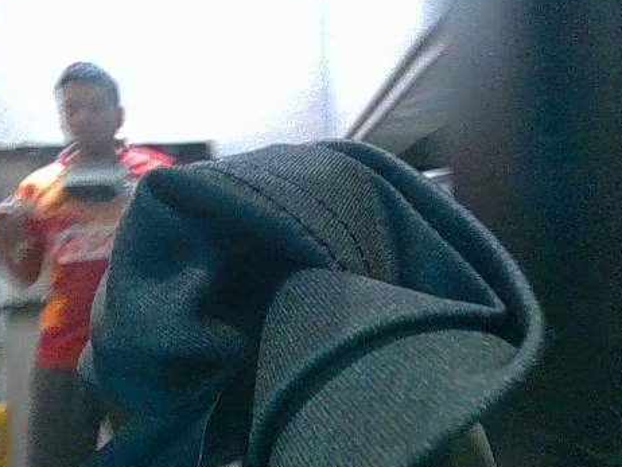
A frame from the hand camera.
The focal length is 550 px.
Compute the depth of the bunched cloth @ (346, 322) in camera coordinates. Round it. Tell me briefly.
6 cm or so.
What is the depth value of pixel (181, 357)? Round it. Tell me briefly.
8 cm or so.
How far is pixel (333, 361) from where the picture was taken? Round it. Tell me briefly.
Estimated at 6 cm.
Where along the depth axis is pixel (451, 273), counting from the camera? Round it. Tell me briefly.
Estimated at 8 cm.
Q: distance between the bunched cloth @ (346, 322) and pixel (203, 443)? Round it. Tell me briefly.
Somewhere around 3 cm.
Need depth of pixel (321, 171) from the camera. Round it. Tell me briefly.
Somewhere near 8 cm.
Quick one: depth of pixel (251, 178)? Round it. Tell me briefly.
Close to 8 cm.
